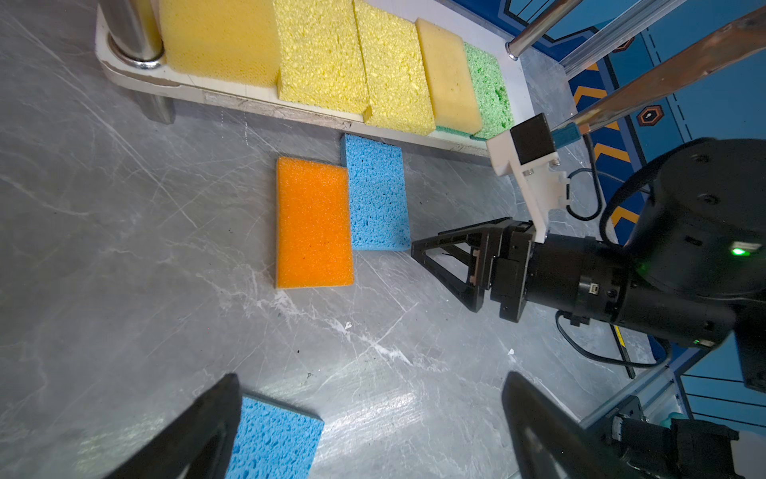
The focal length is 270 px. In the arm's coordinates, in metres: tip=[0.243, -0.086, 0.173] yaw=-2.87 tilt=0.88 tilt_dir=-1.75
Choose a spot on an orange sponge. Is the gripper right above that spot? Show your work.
Orange sponge: pixel (315, 260)
Going straight down, the gripper lands at: (280, 352)
Offset right in the picture ≈ 0.019 m
Offset up in the picture ≈ 0.073 m
Picture right, in the arm's axes = (cos(yaw), sin(yaw)) = (cos(-2.87), sin(-2.87)) = (-0.963, -0.268)
Picture up, in the arm's axes = (-sin(yaw), cos(yaw)) = (0.268, -0.963)
Move = offset right × picture right + offset up × picture up = 0.019 × (-0.963, -0.268) + 0.073 × (0.268, -0.963) = (0.001, -0.075) m
Goal = tip + move = (0.243, -0.086) + (0.001, -0.075) = (0.244, -0.161) m
Distance to move = √(0.001² + (-0.075)²) = 0.075 m
Lined up (within 0.02 m)? 0.075 ≥ 0.02, so no
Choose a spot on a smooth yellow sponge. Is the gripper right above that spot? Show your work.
Smooth yellow sponge: pixel (445, 62)
Going straight down, the gripper lands at: (280, 352)
Offset right in the picture ≈ 0.133 m
Offset up in the picture ≈ 0.282 m
Picture right, in the arm's axes = (cos(yaw), sin(yaw)) = (cos(-2.87), sin(-2.87)) = (-0.963, -0.268)
Picture up, in the arm's axes = (-sin(yaw), cos(yaw)) = (0.268, -0.963)
Move = offset right × picture right + offset up × picture up = 0.133 × (-0.963, -0.268) + 0.282 × (0.268, -0.963) = (-0.053, -0.307) m
Goal = tip + move = (0.243, -0.086) + (-0.053, -0.307) = (0.190, -0.393) m
Distance to move = √((-0.053)² + (-0.307)²) = 0.312 m
Lined up (within 0.02 m)? 0.312 ≥ 0.02, so no
